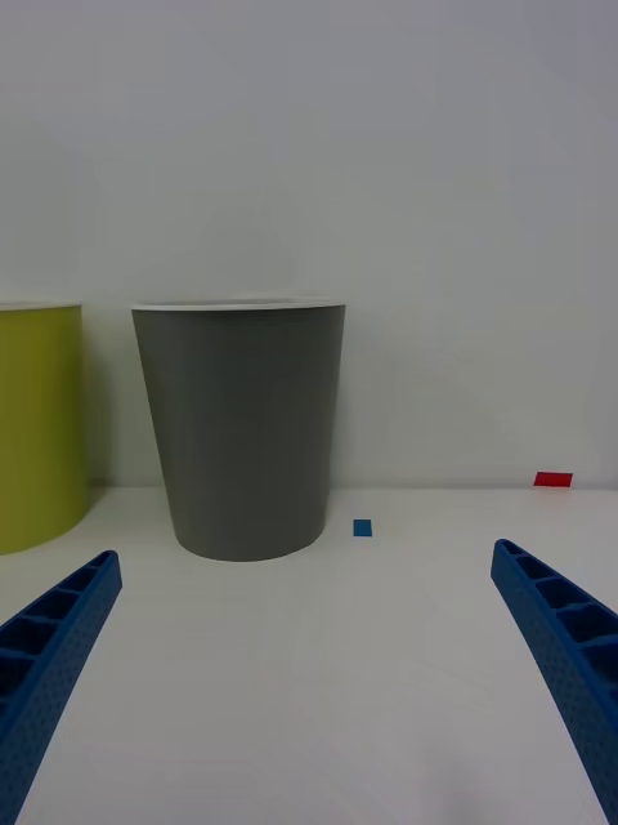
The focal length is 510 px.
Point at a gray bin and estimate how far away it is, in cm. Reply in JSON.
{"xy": [242, 426], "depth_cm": 41.3}
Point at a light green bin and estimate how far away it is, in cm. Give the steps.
Location: (36, 433)
Opposite edges: (45, 306), (45, 542)
Size in pixels = 542 - 306 = 236 px
Physical size ≈ 22.7 cm
Distance from the camera = focal length * physical size / size in pixels = 510 * 22.7 / 236 = 49.1 cm
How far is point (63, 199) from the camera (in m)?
0.539
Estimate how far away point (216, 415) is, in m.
0.409
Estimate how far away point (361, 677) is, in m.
0.323
